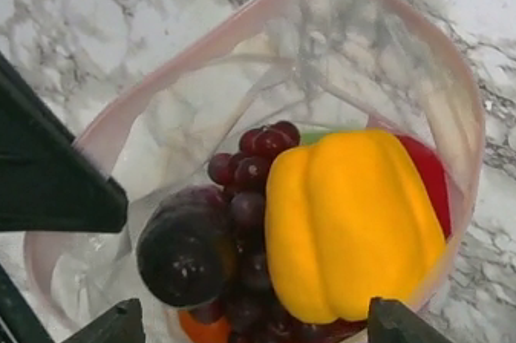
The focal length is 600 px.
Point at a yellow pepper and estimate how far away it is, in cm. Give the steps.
Location: (354, 230)
Endpoints: (267, 257), (427, 196)
Size in the image = √((427 - 267)² + (257 - 196)²) = 171 px
Physical size ≈ 7.4 cm
Distance = focal length × physical size / size in the image = 600 × 7.4 / 171 = 26.0 cm
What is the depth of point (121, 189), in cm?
20.6
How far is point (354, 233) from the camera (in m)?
0.244
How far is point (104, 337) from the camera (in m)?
0.116
